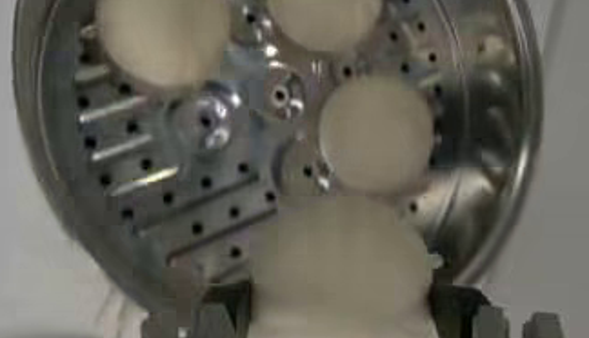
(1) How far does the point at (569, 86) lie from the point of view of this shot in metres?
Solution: 0.594m
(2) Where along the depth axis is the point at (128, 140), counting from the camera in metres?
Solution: 0.347m
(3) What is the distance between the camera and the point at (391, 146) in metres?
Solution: 0.352m
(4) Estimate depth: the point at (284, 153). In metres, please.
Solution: 0.377m
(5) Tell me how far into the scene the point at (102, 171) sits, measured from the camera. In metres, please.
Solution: 0.341m
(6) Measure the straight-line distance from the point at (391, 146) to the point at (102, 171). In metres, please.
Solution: 0.167m
